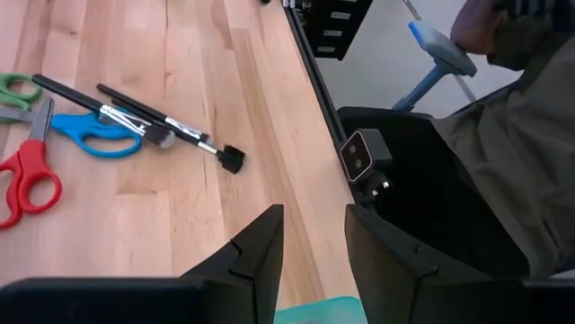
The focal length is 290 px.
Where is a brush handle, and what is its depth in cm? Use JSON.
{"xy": [75, 95], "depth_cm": 27.2}
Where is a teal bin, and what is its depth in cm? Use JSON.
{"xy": [338, 310], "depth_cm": 23.1}
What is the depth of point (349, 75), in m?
1.715
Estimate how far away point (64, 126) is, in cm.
26.7
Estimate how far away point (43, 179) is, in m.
0.245
